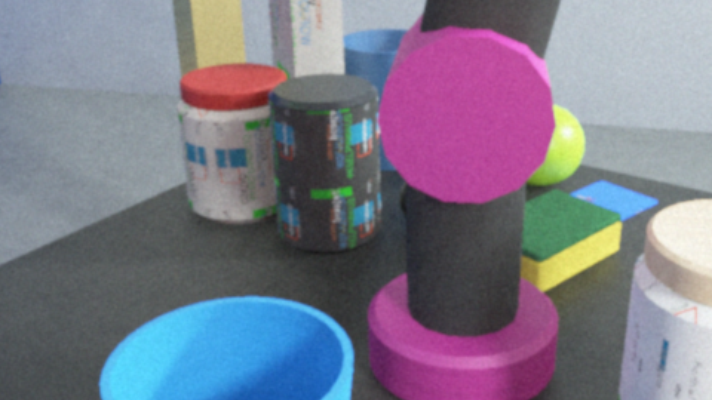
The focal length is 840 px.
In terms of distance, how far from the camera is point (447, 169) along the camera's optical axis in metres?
0.375

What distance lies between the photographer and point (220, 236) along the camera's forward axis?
61.4 cm

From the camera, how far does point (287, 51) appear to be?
654mm

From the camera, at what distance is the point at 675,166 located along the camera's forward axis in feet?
8.816

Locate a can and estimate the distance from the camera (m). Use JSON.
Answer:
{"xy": [325, 162], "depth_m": 0.550}

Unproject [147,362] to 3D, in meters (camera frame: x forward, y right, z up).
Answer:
(0.301, -0.073, -0.057)

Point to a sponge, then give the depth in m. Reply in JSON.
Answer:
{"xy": [565, 237], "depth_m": 0.533}

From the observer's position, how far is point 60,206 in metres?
2.547

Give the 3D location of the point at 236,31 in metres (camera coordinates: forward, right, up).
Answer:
(1.870, -0.263, 0.373)

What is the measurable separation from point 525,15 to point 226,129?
0.290 meters

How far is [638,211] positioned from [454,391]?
0.932 feet

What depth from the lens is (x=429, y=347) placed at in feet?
1.372

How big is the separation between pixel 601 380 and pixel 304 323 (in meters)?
0.209

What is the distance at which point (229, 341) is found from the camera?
319 mm

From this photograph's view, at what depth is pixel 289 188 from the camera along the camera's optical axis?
1.864 feet
